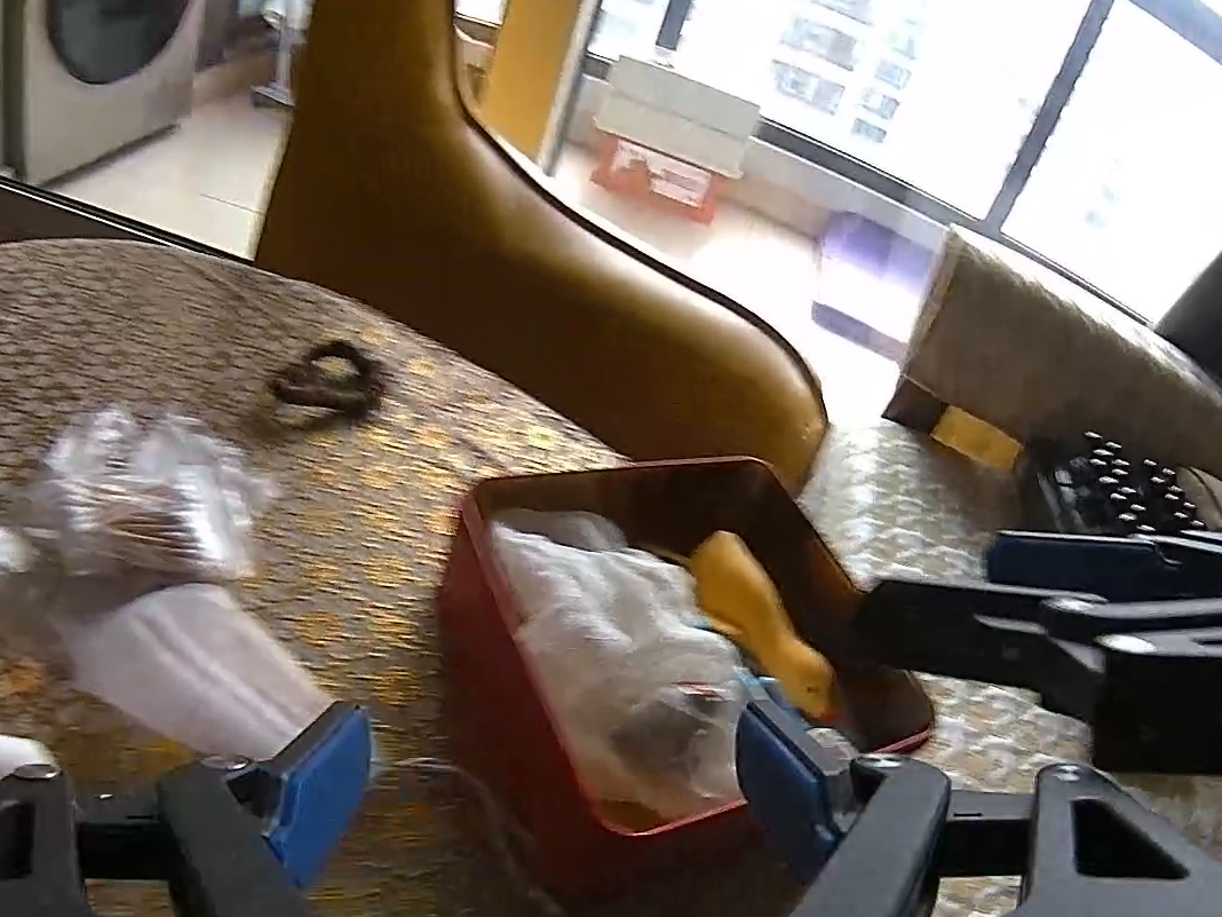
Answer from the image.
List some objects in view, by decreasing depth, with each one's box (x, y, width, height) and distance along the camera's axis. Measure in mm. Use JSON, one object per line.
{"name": "red box", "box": [592, 133, 131, 91], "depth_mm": 2114}
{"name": "yellow object", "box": [930, 406, 92, 65], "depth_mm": 736}
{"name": "black hair tie", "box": [270, 340, 116, 78], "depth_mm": 497}
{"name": "yellow object", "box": [688, 531, 148, 188], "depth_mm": 399}
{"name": "clear plastic bag", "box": [23, 406, 253, 176], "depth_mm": 373}
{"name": "red box", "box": [437, 458, 496, 444], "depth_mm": 334}
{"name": "clear plastic bag", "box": [493, 523, 252, 296], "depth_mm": 310}

